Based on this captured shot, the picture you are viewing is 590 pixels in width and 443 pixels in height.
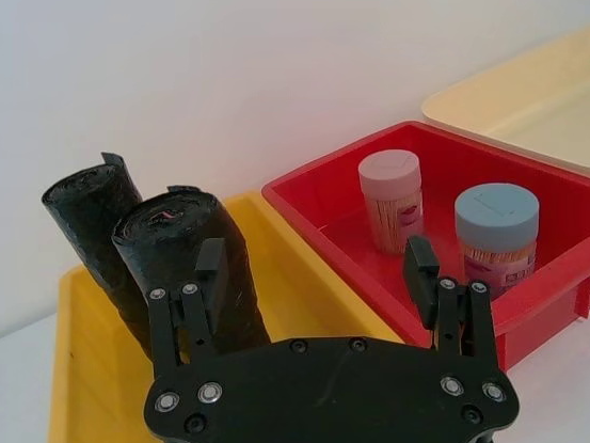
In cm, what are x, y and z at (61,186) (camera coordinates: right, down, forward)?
(-14.2, -2.2, 25.9)

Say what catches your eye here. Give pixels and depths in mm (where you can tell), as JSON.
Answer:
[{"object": "blue-lidded jar", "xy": [496, 239], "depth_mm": 262}, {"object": "bag", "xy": [182, 249], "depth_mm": 189}, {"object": "pink-lidded jar", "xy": [389, 205], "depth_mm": 354}, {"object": "red bin", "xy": [562, 305]}]

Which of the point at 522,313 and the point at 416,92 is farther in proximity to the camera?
the point at 416,92

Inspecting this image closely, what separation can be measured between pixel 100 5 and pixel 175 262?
0.267 metres

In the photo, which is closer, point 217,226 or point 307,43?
point 217,226

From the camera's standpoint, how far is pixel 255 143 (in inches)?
17.73

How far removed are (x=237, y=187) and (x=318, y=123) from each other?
0.392 ft

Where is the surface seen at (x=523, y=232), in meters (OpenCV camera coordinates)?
(0.144, 0.007, 0.259)

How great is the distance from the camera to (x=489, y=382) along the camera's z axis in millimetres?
110

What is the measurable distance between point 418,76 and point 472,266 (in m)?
0.325

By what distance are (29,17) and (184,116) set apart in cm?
13.8

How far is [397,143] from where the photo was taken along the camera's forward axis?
0.457 meters

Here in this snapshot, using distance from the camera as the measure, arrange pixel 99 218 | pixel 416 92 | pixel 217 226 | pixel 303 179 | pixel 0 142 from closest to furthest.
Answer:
1. pixel 217 226
2. pixel 99 218
3. pixel 0 142
4. pixel 303 179
5. pixel 416 92

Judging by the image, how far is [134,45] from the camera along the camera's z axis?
14.32 inches

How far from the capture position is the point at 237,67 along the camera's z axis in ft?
1.356

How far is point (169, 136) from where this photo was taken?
404mm

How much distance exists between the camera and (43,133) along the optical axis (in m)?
0.354

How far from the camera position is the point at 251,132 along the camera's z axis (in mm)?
444
